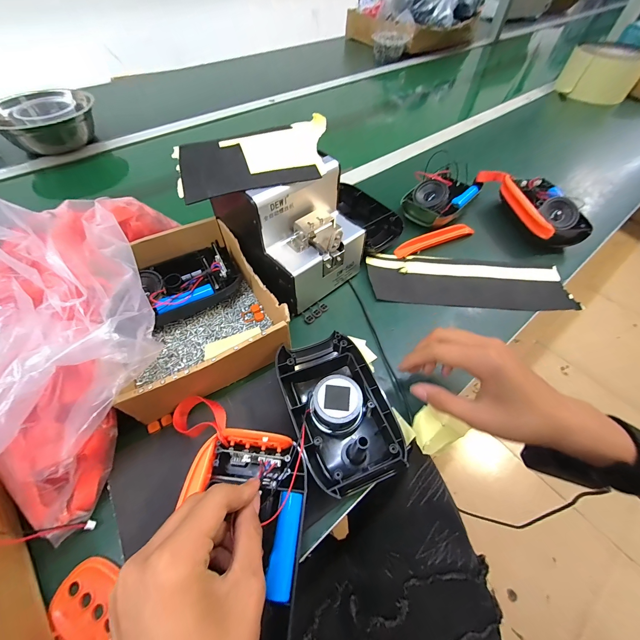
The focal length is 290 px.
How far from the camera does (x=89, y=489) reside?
259 mm

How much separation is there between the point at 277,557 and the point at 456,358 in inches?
8.42

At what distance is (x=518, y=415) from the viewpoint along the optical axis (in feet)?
0.793

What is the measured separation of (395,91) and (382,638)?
5.658 ft

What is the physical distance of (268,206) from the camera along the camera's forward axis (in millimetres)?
316

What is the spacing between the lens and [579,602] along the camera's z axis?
2.731 ft

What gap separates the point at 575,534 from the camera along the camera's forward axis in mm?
932

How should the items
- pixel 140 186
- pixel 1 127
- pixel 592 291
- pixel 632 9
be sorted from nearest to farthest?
pixel 1 127, pixel 140 186, pixel 632 9, pixel 592 291

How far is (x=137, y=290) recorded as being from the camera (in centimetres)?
27.2

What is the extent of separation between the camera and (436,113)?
161.6cm

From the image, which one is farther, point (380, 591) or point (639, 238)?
point (639, 238)

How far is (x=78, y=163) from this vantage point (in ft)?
2.293

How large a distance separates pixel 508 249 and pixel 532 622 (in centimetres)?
99.9

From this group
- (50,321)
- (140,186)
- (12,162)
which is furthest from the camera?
(140,186)

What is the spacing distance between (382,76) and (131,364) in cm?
154.4

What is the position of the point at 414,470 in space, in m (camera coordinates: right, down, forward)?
(0.124, 0.198, 0.382)

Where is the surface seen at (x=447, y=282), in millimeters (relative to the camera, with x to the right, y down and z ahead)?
(192, -56, 436)

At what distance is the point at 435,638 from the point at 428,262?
465 mm

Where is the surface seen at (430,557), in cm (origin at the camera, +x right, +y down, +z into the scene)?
(13.1, 28.0, 34.3)

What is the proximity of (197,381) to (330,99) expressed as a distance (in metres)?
1.568

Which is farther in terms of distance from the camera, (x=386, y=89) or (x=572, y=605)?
(x=386, y=89)

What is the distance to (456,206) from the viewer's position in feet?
1.613

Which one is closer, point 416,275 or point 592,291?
point 416,275
